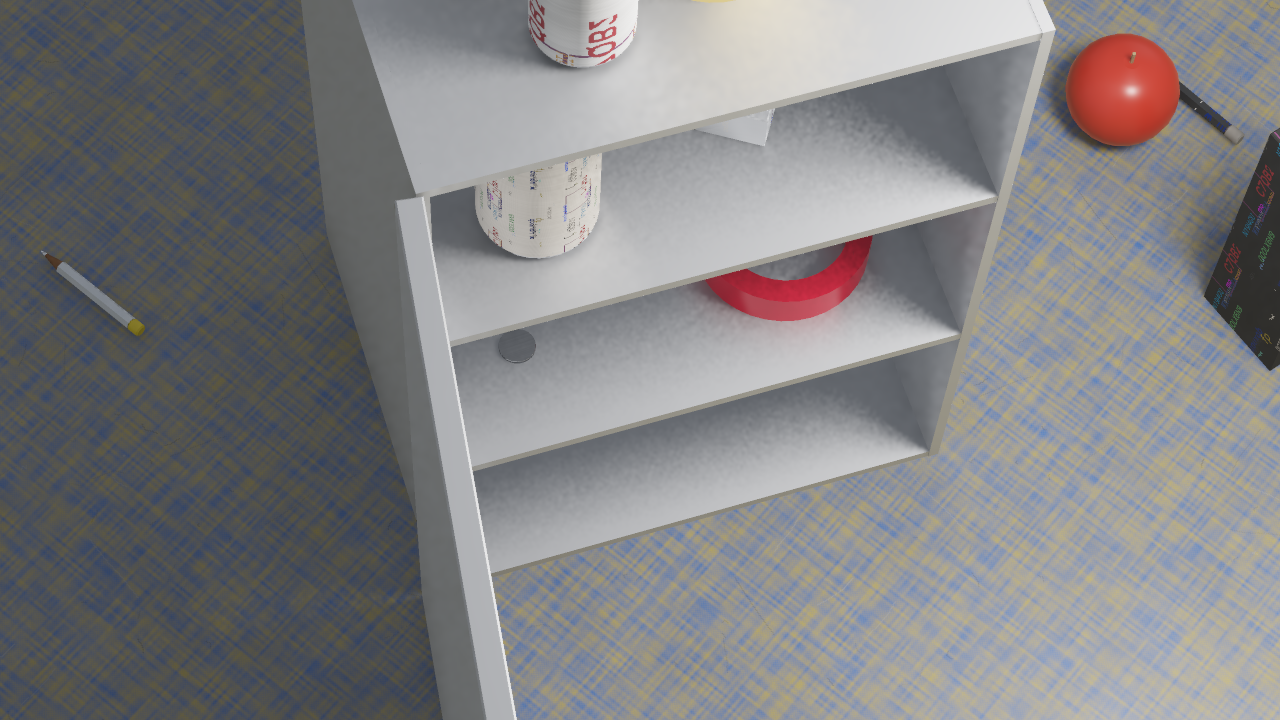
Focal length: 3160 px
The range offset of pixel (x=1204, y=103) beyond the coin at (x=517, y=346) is 0.9 feet.
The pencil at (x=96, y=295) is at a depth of 6.6 feet.
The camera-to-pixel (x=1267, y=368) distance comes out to 6.6 feet.
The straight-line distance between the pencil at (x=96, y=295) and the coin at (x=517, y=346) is 1.1 feet.
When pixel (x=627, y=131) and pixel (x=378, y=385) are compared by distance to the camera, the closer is pixel (x=627, y=131).
